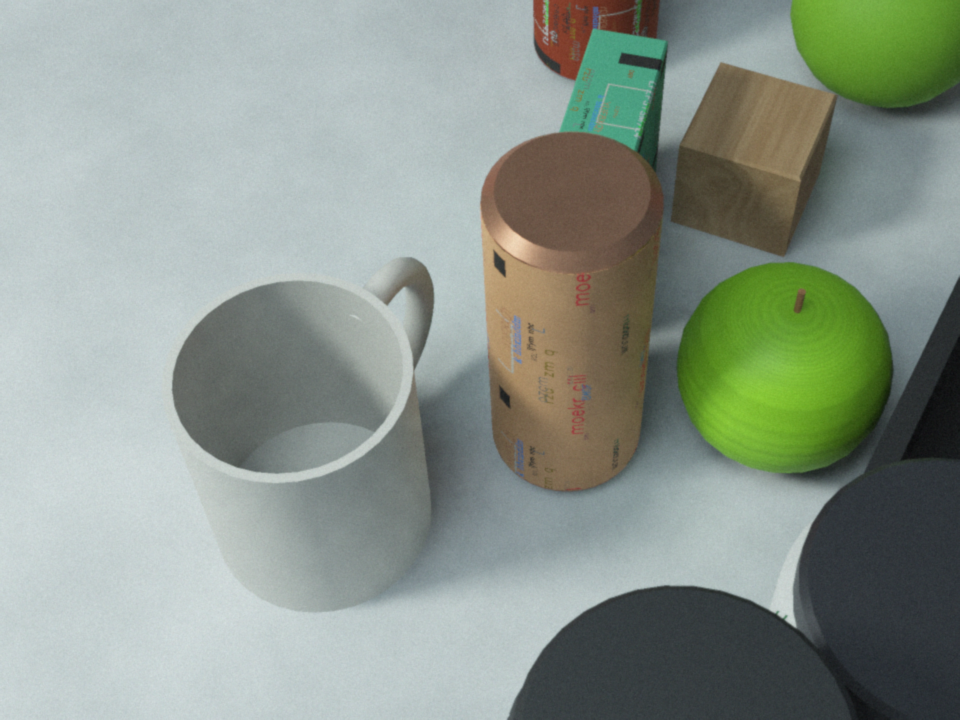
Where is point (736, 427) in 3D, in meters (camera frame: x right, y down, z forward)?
(0.084, 0.022, 0.485)

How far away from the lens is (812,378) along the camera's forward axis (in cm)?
47.2

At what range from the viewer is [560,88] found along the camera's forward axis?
63.1 centimetres

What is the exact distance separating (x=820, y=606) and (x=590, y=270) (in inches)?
4.41

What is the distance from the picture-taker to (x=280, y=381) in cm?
51.0

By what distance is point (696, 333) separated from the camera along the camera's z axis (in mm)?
495

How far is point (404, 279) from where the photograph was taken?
484 millimetres

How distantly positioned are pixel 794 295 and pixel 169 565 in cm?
23.1

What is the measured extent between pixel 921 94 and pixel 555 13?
0.15m

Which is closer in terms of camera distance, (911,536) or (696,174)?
(911,536)

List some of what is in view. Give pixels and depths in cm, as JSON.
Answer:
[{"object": "can", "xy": [569, 304], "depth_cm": 42.5}]

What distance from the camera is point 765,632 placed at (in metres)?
0.33

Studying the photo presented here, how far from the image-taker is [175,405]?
0.45 metres

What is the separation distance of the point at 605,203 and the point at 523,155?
0.098ft

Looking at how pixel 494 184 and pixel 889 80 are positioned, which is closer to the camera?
pixel 494 184

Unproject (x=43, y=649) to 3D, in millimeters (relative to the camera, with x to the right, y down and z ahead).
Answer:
(-146, 97, 495)

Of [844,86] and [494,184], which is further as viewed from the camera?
[844,86]

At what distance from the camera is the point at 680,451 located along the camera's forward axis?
1.736 ft
